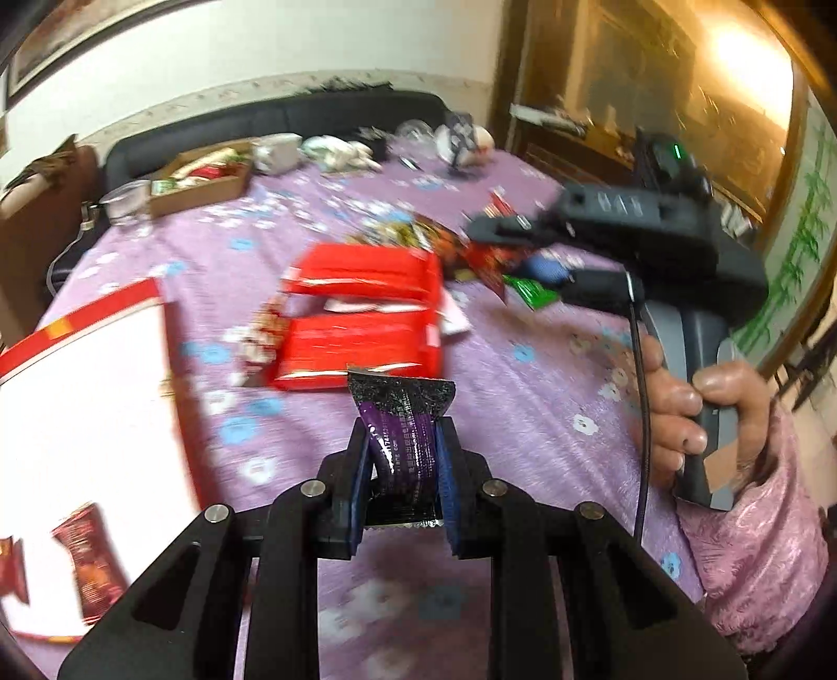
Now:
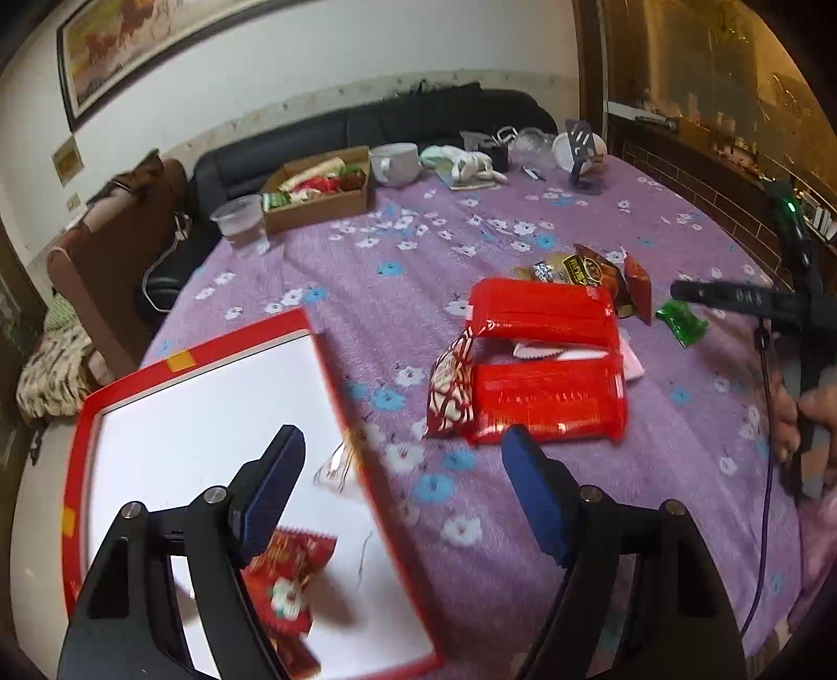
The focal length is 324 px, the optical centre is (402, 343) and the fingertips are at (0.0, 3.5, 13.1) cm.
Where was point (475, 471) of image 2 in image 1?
[280, 415]
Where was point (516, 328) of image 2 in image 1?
[331, 284]
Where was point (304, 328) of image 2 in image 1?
[156, 296]
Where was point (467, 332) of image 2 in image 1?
[284, 289]
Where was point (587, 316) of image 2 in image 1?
[407, 273]
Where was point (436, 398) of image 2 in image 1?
[247, 347]
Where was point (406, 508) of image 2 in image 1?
[213, 448]
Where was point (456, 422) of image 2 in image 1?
[259, 366]
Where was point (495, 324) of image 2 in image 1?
[311, 281]
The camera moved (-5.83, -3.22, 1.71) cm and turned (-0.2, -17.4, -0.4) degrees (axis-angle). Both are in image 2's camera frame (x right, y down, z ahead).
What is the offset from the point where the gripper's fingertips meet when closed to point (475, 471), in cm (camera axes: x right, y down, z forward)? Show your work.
Match in image 1: (280, 415)
Lens distortion: too large to triangulate
Depth by eye: about 17.3 cm
Right of the camera: about 4.2 cm
Down from the camera: about 7.4 cm
Offset = (right, down, depth) - fingertips = (4.2, 7.4, 17.3) - (0.0, 3.5, 13.1) = (4.2, 3.9, 4.2) cm
Between the fingers? no
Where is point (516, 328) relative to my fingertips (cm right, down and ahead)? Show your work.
Match in image 1: (331, 284)
Lens distortion: too large to triangulate
Depth by eye: about 20.5 cm
Right of the camera: about 7.5 cm
Down from the camera: about -1.0 cm
Offset = (right, down, depth) - fingertips = (7.5, -1.0, 20.5) - (0.0, 3.5, 13.1) = (7.5, -4.5, 7.4) cm
Between the fingers? no
